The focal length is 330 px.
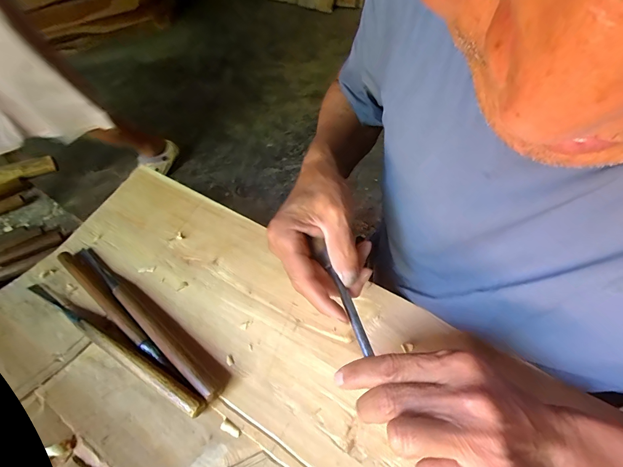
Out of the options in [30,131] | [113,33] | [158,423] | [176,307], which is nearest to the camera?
[158,423]

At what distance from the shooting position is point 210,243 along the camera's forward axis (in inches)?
15.56

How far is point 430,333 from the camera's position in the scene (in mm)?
315

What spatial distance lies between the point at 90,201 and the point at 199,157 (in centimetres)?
44.2

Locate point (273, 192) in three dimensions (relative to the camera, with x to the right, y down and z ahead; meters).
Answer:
(-0.145, -0.159, 1.270)

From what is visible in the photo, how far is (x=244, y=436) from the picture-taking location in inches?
11.21

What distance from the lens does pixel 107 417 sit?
11.33 inches

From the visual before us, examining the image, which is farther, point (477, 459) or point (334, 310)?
point (334, 310)

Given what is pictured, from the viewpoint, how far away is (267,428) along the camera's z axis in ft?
0.95

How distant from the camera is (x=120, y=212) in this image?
1.427ft

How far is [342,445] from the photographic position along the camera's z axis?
11.03 inches

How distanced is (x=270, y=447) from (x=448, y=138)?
28.8cm

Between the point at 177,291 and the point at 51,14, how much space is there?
6.551ft

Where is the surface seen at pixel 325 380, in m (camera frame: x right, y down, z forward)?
(0.013, 0.138, 0.308)

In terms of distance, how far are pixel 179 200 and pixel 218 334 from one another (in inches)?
7.56

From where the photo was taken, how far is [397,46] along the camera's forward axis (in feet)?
0.91

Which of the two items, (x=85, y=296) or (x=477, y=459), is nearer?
(x=477, y=459)

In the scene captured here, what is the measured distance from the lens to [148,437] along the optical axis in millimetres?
281

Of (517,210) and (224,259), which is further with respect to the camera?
(224,259)

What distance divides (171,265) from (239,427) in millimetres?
194

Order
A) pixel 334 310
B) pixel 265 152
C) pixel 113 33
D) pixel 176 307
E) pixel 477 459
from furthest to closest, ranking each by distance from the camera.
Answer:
pixel 113 33
pixel 265 152
pixel 176 307
pixel 334 310
pixel 477 459

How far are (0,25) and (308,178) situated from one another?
2.738 feet

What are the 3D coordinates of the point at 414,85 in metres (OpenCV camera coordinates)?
(0.082, -0.118, 0.263)
